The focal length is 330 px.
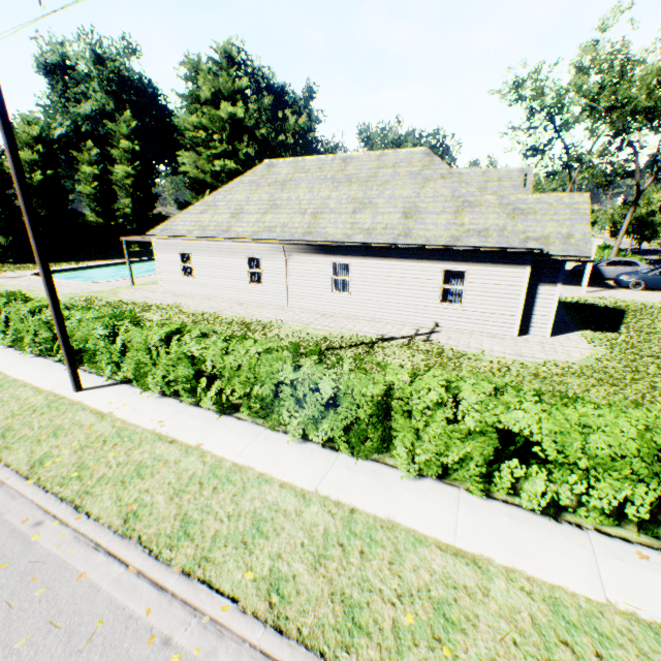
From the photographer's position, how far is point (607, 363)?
10.8 m

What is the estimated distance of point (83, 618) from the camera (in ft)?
12.9

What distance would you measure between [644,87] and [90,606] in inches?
1452

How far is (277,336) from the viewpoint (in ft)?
43.2

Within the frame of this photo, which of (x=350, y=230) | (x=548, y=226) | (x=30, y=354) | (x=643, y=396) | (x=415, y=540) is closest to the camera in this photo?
(x=415, y=540)

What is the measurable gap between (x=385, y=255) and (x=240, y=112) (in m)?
37.7

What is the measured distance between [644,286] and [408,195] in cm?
1765

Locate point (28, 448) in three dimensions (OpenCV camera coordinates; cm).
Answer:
(-605, 237, 662)

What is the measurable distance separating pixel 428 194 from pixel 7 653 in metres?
16.9

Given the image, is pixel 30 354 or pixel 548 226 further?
pixel 548 226

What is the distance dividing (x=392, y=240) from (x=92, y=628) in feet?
44.6

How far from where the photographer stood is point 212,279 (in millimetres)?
19141

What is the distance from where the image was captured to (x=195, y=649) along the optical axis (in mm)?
3553

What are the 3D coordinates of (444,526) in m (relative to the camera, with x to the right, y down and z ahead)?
(1.72, 2.95, 4.98)

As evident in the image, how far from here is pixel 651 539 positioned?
15.7ft

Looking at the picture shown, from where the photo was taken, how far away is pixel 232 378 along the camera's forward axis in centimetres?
736

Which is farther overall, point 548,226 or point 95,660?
point 548,226

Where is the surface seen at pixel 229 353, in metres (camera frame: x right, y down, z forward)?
(-2.35, 0.54, 7.70)

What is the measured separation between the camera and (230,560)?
4477mm

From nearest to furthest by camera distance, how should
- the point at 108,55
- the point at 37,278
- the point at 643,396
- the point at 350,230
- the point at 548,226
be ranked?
the point at 643,396, the point at 548,226, the point at 350,230, the point at 37,278, the point at 108,55

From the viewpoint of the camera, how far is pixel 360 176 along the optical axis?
1722cm

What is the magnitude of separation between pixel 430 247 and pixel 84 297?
19416 mm

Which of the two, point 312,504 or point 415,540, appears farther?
point 312,504
